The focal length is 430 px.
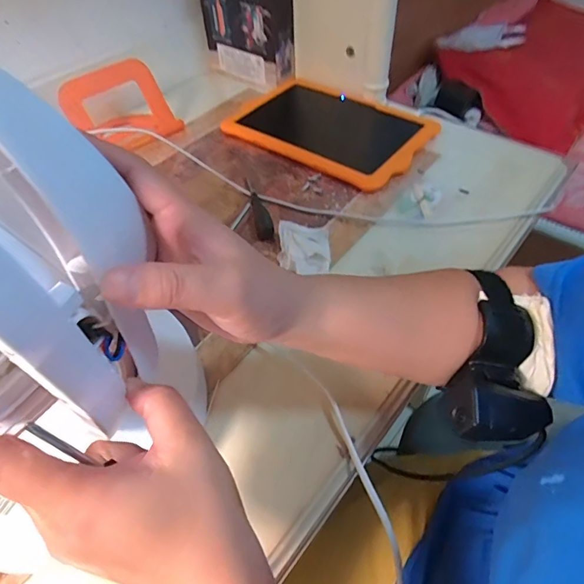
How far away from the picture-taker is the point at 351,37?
61.1 centimetres

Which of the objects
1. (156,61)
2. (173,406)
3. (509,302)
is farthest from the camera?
(156,61)

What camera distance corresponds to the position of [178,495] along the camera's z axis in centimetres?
18.2

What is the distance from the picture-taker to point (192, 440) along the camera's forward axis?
0.658 feet

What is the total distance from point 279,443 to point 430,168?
1.302 ft

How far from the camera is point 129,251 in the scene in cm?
22.3

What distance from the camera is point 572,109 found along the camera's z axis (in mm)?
1273

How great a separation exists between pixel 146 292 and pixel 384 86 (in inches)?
22.99

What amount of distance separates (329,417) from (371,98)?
497 millimetres

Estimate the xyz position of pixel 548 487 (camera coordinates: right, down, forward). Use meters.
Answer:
(0.142, 0.108, 0.238)

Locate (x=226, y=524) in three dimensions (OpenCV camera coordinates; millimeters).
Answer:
(-29, 101, 187)

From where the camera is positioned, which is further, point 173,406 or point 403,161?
point 403,161

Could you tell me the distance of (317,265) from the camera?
0.435 metres

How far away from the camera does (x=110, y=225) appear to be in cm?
21.3

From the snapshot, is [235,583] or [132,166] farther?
[132,166]

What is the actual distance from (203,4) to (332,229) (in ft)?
1.570

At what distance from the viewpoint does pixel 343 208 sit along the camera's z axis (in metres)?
0.500

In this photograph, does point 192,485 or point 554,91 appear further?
point 554,91

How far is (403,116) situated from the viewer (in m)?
0.619

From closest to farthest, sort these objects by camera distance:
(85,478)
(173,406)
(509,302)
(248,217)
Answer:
(85,478), (173,406), (509,302), (248,217)

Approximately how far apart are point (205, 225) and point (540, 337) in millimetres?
222

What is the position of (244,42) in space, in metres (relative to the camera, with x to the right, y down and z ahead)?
(-0.077, -0.400, 0.687)

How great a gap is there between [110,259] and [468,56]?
1.379 m
